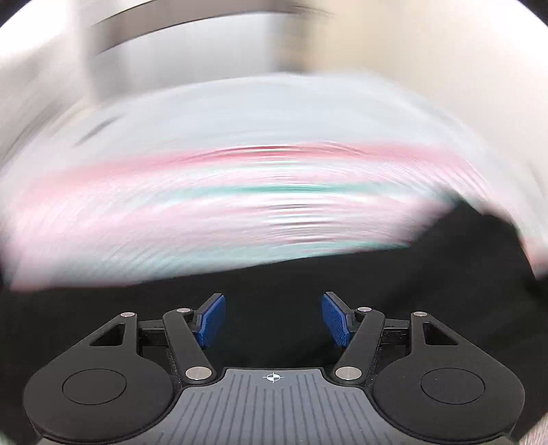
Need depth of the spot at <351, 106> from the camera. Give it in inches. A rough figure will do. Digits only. 21
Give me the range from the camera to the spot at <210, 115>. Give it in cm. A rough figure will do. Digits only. 57
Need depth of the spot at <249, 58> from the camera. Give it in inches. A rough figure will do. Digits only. 57
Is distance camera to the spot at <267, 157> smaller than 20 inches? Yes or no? Yes.
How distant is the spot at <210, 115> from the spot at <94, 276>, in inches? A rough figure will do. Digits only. 19
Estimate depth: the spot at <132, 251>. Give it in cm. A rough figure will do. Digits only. 27
